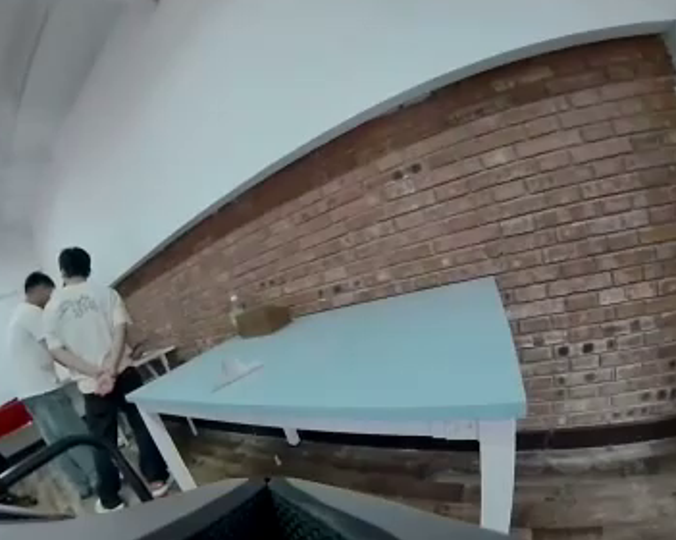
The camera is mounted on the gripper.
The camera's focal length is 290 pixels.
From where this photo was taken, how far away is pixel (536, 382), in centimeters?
101 centimeters
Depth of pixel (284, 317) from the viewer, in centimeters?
125 centimeters
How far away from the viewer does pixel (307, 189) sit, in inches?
51 inches
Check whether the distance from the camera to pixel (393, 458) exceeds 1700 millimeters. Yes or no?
No
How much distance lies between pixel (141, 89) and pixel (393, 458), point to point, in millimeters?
2482 millimeters
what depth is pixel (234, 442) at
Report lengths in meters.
1.63 meters
